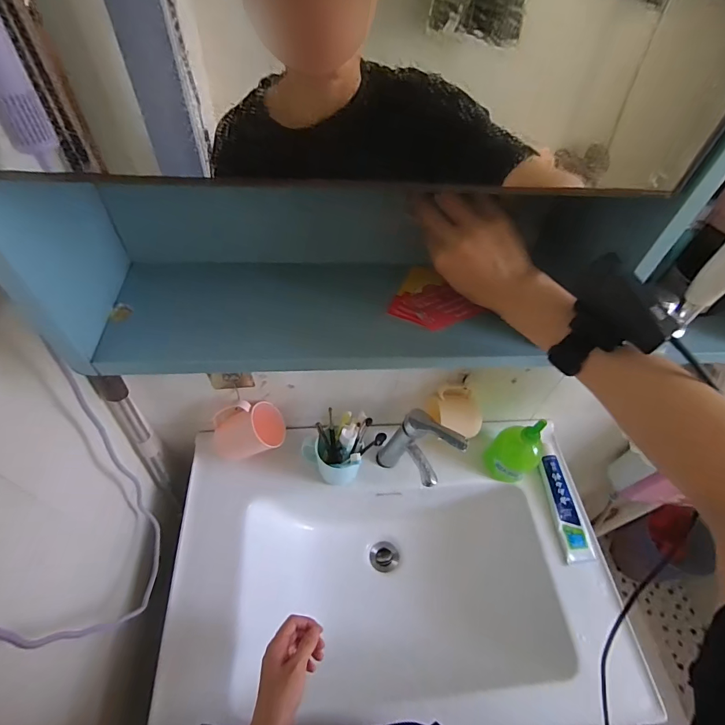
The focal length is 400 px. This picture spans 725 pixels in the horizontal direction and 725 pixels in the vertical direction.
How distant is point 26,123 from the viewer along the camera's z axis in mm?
379

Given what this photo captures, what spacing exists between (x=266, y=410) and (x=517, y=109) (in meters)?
1.399

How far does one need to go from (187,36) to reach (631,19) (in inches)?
47.18

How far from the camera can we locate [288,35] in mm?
478

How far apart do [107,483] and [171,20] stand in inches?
38.30

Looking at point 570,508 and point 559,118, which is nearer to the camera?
point 570,508

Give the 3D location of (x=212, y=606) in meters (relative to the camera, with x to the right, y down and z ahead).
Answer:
(-0.229, 0.376, 0.590)

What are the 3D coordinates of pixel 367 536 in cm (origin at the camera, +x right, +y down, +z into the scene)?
(1.2, 36.3, 79.6)

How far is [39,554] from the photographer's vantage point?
0.437m

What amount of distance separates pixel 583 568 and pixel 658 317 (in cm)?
56.8

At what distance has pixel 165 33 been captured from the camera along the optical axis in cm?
89.7

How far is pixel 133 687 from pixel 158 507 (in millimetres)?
255

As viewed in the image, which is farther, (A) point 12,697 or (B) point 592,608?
(B) point 592,608

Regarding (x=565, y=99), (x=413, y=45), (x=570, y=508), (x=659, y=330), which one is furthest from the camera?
(x=565, y=99)

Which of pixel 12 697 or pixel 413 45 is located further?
pixel 413 45

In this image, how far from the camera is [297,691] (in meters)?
0.422

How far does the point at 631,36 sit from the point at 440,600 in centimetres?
154.6

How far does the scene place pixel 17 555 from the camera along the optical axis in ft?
1.347

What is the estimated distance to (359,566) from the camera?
766mm

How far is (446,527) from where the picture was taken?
777 mm

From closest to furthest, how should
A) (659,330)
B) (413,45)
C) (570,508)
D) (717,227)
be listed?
(659,330) < (717,227) < (570,508) < (413,45)

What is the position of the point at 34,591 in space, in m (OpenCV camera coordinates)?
(-0.363, 0.256, 0.431)

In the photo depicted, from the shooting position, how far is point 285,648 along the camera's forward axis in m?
0.455
